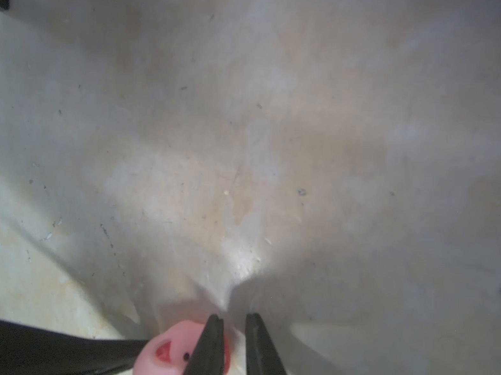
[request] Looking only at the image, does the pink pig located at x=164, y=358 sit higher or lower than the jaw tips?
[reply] The pink pig located at x=164, y=358 is lower in the image.
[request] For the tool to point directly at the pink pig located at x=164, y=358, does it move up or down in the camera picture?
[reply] Down in the wrist-cam view.
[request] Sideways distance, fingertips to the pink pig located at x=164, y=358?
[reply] Something like 0.035 m to the left.
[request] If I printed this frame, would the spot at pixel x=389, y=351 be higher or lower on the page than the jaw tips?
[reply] In the frame, the spot at pixel x=389, y=351 appears lower than the jaw tips.
